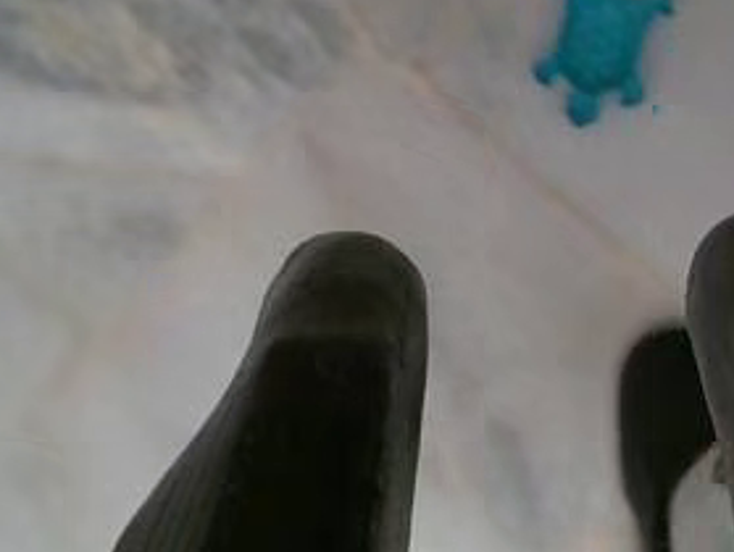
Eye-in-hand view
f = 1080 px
<question>what is distance of the point at <90, 6> to the camera
Use cm. A rough figure will do.</question>
<answer>~68 centimetres</answer>
<question>what is distance of the point at <535, 51> to the camera
Use cm. A rough figure will do.</question>
<answer>~63 centimetres</answer>
<question>what is distance of the point at <653, 319> to the camera
Use cm. A rough figure will do.</question>
<answer>~63 centimetres</answer>
<question>what is distance of the point at <448, 109> to the camera
Use cm. A rough figure will do.</question>
<answer>~64 centimetres</answer>
<question>what is distance of the point at <461, 166> to the camera
Use cm. A rough figure will do.</question>
<answer>~64 centimetres</answer>
<question>what is distance of the point at <256, 193> to the camera
Use cm. A rough figure will do.</question>
<answer>~67 centimetres</answer>
